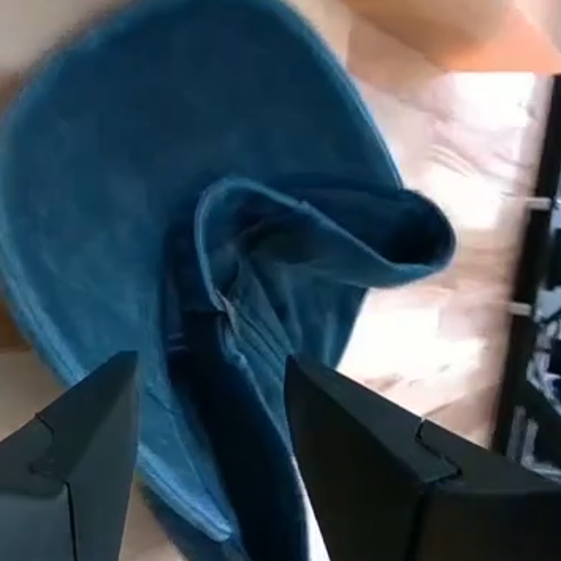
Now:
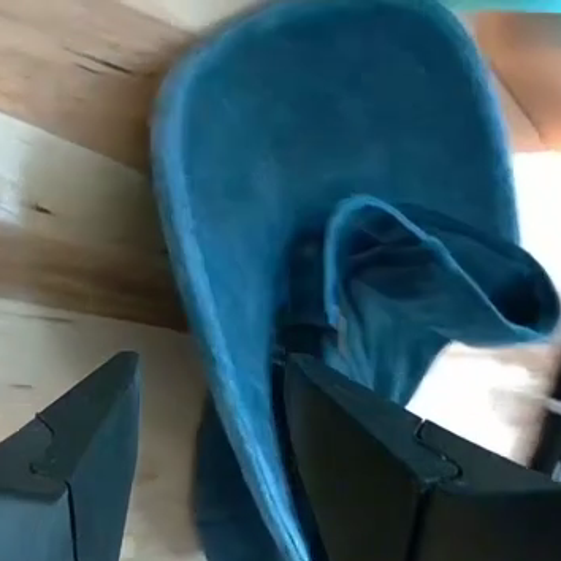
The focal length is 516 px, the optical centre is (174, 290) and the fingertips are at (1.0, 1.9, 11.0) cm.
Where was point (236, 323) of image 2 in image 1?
[120, 329]
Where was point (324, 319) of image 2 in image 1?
[209, 304]
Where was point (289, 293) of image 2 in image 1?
[174, 287]
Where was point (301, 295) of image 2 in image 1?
[186, 286]
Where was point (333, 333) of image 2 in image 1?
[224, 315]
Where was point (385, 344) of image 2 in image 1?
[306, 302]
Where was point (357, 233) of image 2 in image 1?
[239, 211]
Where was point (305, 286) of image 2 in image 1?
[187, 276]
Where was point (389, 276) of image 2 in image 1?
[281, 244]
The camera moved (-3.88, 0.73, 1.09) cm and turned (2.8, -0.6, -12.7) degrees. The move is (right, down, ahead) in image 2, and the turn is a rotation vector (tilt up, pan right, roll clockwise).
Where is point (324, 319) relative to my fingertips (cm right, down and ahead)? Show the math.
Match in image 1: (209, 304)
Lens distortion: small
With the camera's turn undone = (209, 304) rotated by (-2.8, 0.6, 12.7) degrees = (208, 337)
Disparity in x = 208 - 324 = -116 px
Pixels from centre = 208 - 174 = 34 px
Depth = (focal length * move right - pixels from centre * move ahead) / disparity = (516 * (-3.88) - 34 * 1.09) / (-116) = (-2002.08 - 37.06) / (-116) = -2039.14 / (-116) = 17.6 cm
Right of the camera = (x - centre x) * depth / focal length = (324 - 174) * 17.6 / 516 = 5.1 cm
Down from the camera = (y - centre y) * depth / focal length = (319 - 290) * 17.6 / 516 = 1.0 cm
Offset = (right, down, depth) - fingertips = (5.1, 1.0, 17.6) - (1.0, 1.9, 11.0) = (4.1, -0.9, 6.6) cm
Would closing now pinch that exact spot? no
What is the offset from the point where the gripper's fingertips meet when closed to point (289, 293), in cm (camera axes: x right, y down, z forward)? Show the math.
Match in image 1: (174, 287)
Lens distortion: small
With the camera's turn undone = (174, 287) rotated by (-2.8, 0.6, 12.7) degrees = (177, 313)
Disparity in x = 177 - 289 = -112 px
Pixels from centre = 177 - 174 = 3 px
Depth = (focal length * move right - pixels from centre * move ahead) / disparity = (516 * (-3.88) - 3 * 1.09) / (-112) = (-2002.08 - 3.27) / (-112) = -2005.35 / (-112) = 17.9 cm
Right of the camera = (x - centre x) * depth / focal length = (289 - 174) * 17.9 / 516 = 4.0 cm
Down from the camera = (y - centre y) * depth / focal length = (293 - 290) * 17.9 / 516 = 0.1 cm
Offset = (right, down, depth) - fingertips = (4.0, 0.1, 17.9) - (1.0, 1.9, 11.0) = (3.0, -1.8, 6.9) cm
Would closing now pinch that exact spot? no
